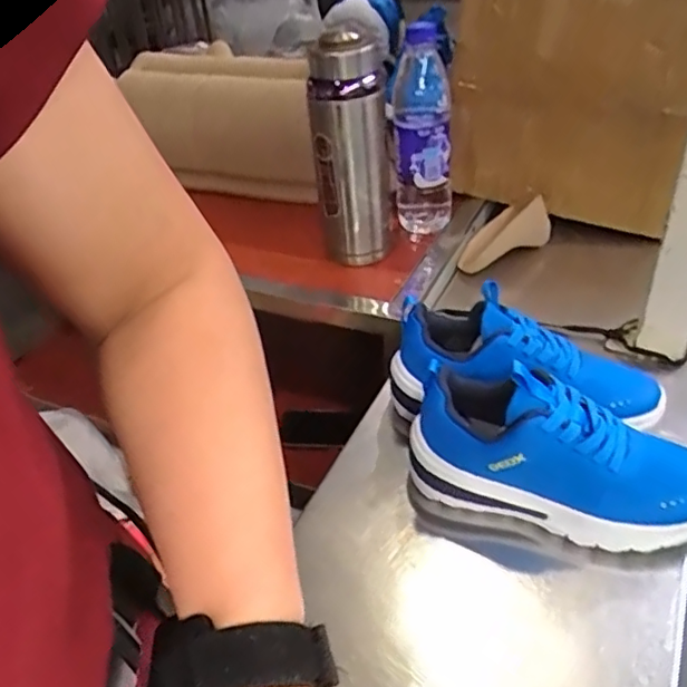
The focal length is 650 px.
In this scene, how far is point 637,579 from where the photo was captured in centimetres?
44.7

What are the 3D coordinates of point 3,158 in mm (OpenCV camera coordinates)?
(-113, -61, 216)

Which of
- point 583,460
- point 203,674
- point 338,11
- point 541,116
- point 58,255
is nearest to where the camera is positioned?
point 203,674

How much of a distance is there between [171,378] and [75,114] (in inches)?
4.14

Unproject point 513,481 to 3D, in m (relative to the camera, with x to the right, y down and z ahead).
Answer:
(0.120, 0.097, 0.456)

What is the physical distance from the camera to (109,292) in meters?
0.274

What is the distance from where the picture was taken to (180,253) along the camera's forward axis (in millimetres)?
292

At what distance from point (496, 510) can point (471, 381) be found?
97mm

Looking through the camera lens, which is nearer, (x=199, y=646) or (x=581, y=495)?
(x=199, y=646)

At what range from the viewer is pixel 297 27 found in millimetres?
2114

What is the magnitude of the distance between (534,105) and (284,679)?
2.125 ft

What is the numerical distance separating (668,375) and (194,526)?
1.688 ft

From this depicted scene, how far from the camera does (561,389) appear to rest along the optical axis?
1.495 ft

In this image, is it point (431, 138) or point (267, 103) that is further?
point (267, 103)

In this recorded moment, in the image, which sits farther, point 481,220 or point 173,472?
point 481,220

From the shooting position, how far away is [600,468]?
442 mm

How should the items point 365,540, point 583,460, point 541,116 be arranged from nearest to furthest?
point 583,460
point 365,540
point 541,116

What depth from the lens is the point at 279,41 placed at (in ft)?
6.947

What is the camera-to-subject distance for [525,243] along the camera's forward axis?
0.813 metres

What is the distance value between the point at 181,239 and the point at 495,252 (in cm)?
63.7

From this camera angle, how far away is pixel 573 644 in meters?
0.409

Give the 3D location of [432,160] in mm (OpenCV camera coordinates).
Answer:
(101, -209, 739)

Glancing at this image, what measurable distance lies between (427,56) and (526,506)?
1.531 ft
